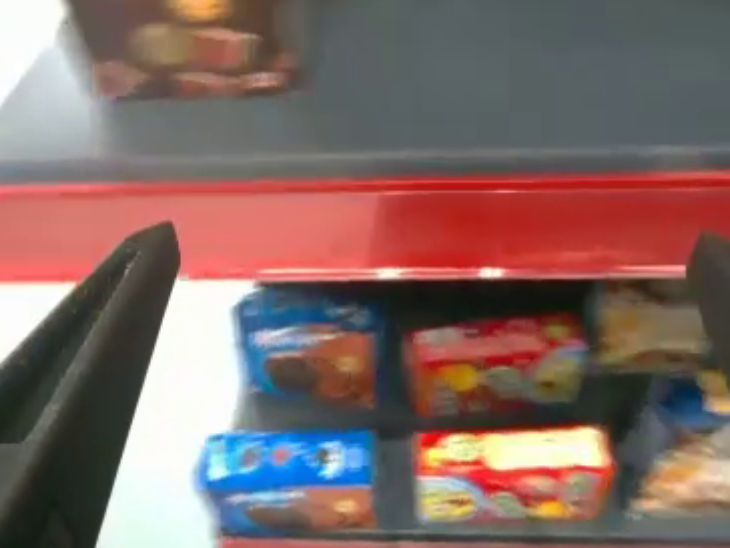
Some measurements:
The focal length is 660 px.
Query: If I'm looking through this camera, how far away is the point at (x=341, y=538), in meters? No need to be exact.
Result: 0.53 meters.
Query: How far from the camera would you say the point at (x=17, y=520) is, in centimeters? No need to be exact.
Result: 7 centimeters.
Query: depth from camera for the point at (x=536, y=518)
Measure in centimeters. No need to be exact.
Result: 52 centimeters.
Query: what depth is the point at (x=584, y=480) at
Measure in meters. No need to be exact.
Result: 0.49 meters.
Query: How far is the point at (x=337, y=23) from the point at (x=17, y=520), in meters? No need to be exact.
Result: 0.28 meters.
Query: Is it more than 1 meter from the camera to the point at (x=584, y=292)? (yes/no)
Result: No.
